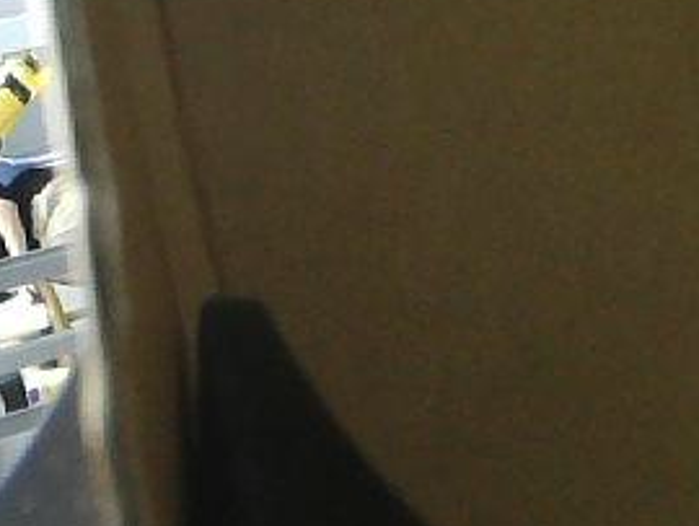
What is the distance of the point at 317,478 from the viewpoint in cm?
8.9

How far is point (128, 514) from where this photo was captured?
0.277 ft

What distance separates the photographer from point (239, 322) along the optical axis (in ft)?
0.370

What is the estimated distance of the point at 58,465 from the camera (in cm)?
8.9

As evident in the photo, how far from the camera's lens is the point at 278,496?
0.086 metres
